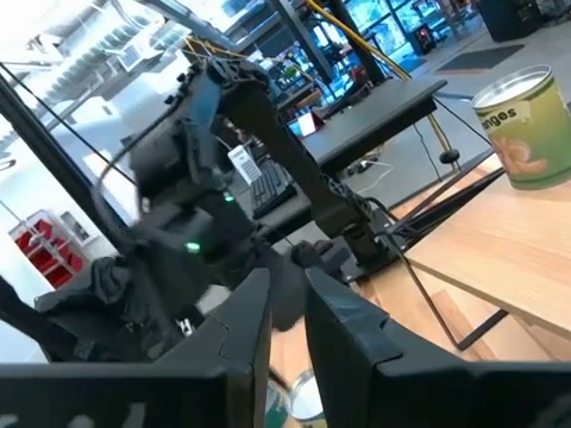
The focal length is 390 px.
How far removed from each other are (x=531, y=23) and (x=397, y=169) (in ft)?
8.093

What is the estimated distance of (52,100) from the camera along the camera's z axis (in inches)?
164.78

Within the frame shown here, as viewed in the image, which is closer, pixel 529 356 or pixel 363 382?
pixel 363 382

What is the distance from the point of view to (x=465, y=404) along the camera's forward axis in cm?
4.1

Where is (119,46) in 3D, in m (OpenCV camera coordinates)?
(-1.947, -1.961, 4.343)

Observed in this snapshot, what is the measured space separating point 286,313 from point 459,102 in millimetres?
4006

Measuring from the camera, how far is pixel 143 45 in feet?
15.148

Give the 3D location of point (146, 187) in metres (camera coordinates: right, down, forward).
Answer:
(-0.129, -0.025, 0.347)

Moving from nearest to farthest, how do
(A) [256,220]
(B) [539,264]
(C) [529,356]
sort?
(B) [539,264], (C) [529,356], (A) [256,220]

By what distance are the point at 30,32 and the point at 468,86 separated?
4.405m

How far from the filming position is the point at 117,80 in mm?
4639

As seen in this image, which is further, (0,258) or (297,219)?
(0,258)

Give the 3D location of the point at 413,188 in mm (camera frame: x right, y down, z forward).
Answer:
(905, -183, 2826)

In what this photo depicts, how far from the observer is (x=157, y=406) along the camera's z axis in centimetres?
3.4

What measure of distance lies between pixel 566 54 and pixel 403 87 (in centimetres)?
308.4

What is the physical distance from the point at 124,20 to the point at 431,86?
14.001ft

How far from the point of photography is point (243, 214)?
364 millimetres

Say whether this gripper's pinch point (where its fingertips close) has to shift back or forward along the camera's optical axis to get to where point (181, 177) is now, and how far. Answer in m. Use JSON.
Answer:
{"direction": "forward", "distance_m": 0.228}

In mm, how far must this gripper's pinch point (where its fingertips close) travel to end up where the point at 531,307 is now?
254

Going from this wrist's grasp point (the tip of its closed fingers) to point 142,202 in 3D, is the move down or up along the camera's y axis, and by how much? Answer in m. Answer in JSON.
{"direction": "up", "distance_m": 0.030}

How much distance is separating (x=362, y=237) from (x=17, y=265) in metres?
3.379

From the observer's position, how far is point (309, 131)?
4.490ft

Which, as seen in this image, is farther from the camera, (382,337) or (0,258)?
(0,258)

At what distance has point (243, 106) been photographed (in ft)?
1.833

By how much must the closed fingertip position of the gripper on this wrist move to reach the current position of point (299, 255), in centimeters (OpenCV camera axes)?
(1.0, 1.7, 23.2)

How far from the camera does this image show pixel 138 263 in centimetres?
29.6

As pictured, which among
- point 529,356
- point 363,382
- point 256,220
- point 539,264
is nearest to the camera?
point 363,382
